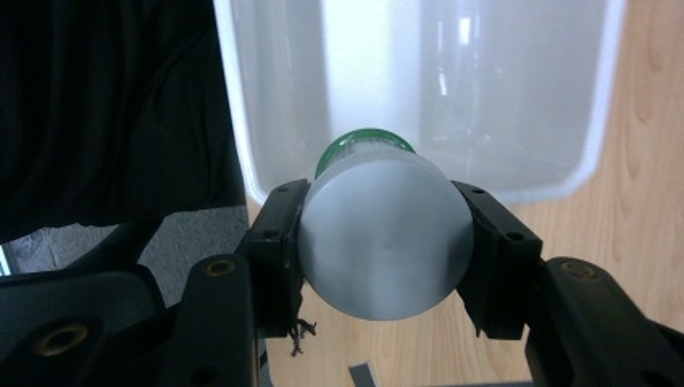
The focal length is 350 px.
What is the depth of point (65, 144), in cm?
28.1
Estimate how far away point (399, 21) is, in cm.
27.2
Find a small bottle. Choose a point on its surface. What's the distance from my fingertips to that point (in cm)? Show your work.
Where the fingertips would meet: at (369, 213), depth ~ 11.2 cm
Small bottle: at (386, 226), depth ~ 8.1 cm
Forward = object depth - fingertip depth = 8.1 - 11.2 = -3.1 cm
Right of the fingertips ~ 0.1 cm
Down from the fingertips ~ 0.1 cm
Distance = sqrt(forward**2 + right**2 + down**2) = sqrt((-3.1)**2 + 0.1**2 + 0.1**2) = 3.1 cm
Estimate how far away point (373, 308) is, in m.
0.09
